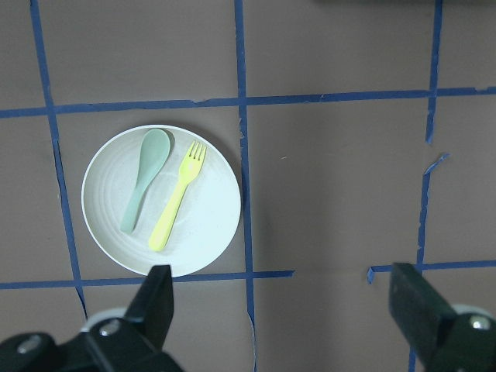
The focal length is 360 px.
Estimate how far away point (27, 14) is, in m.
0.422
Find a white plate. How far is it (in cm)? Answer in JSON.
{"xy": [205, 225], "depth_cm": 48.6}
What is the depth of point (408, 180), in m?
0.478
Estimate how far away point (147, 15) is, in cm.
42.6
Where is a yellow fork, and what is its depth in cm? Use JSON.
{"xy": [194, 159], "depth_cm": 45.8}
